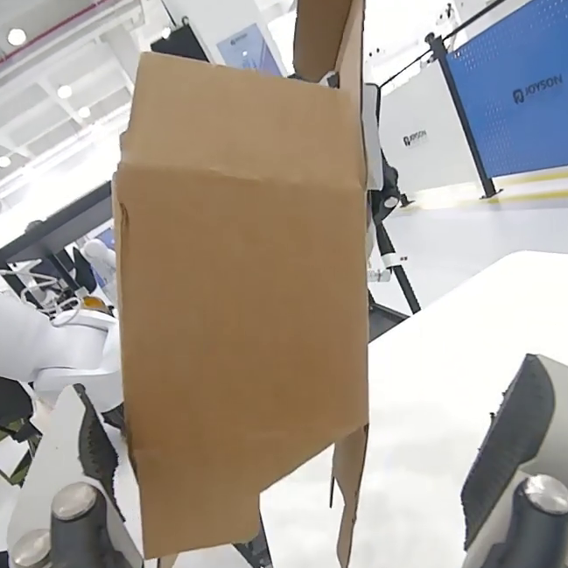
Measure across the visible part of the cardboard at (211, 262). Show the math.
Real size: about 7.4 cm
Endpoints: (117, 264), (366, 261)
Apparent size = sqrt((366 - 117)^2 + (264 - 261)^2) = 249 px
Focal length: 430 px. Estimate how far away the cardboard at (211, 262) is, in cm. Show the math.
Depth = focal length * real size / apparent size = 430 * 7.4 / 249 = 12.8 cm
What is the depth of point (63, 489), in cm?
8.4
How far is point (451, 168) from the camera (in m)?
3.259
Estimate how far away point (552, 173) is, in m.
2.591
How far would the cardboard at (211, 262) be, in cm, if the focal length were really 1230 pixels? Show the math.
Depth = focal length * real size / apparent size = 1230 * 7.4 / 249 = 36.6 cm
